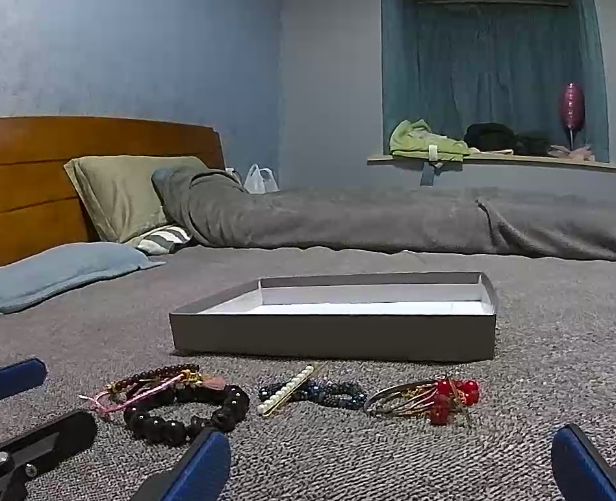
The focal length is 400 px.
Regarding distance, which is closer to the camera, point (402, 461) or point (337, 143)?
point (402, 461)

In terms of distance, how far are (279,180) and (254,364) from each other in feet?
8.431

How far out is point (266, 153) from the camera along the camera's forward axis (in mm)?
2628

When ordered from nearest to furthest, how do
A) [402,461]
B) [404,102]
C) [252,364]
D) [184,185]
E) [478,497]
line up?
[478,497]
[402,461]
[252,364]
[184,185]
[404,102]

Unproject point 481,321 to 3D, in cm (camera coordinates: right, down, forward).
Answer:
(12.2, 4.9, 26.1)

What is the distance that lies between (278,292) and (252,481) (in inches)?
14.74

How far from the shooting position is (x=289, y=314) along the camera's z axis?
314mm

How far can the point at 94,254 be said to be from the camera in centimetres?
92.4

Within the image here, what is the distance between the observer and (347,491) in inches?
5.70

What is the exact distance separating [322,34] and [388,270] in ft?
8.008

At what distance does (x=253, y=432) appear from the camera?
19.3 centimetres

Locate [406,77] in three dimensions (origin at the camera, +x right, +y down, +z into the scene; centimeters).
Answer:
(64.0, -126.6, 263.5)

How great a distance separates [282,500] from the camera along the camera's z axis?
0.147 metres

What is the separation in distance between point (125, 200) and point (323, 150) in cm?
163.2

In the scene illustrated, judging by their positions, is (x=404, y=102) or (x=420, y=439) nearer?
(x=420, y=439)

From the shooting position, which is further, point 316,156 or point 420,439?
point 316,156

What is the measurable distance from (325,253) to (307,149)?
75.24 inches

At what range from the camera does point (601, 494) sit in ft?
0.190

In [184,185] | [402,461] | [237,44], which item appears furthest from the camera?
[237,44]

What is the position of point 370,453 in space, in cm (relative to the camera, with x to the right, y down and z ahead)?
(2.6, 9.2, 16.4)

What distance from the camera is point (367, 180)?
257.6 cm

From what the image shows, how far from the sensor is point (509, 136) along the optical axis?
2230 millimetres

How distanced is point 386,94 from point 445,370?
2.480m
